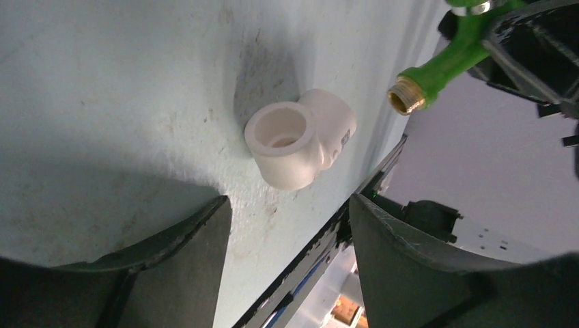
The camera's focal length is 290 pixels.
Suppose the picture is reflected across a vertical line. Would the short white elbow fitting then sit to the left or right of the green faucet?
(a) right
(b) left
(a)
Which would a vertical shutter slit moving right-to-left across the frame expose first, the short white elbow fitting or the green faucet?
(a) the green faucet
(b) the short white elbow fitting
(a)
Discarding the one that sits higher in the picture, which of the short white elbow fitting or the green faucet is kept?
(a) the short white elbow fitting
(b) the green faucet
(a)
